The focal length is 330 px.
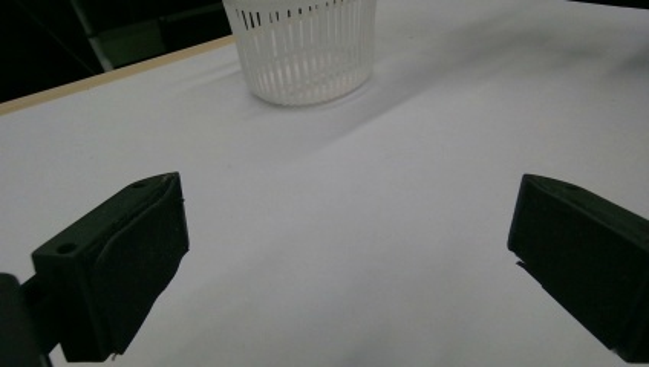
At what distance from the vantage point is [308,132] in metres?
0.267

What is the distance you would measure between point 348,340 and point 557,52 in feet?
1.267

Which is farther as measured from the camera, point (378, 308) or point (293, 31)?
point (293, 31)

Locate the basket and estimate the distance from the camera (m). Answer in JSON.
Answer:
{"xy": [306, 46], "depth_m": 0.263}

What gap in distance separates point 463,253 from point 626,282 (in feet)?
0.370

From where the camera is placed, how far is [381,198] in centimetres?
20.7

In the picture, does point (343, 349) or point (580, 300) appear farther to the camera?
point (343, 349)

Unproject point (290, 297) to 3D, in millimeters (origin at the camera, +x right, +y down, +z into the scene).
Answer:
(-17, 55, 160)

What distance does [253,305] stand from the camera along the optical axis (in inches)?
6.20

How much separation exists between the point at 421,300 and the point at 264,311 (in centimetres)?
7.4

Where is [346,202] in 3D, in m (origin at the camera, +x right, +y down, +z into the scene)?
(0.014, 0.012, 0.205)

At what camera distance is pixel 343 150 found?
0.246 m

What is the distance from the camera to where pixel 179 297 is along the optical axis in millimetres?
162

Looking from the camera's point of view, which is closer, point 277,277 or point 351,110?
point 277,277

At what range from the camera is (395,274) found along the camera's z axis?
166 mm

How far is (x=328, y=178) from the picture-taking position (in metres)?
0.223

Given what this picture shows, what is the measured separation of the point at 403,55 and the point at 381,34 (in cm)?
7.6

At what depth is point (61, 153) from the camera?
0.264m
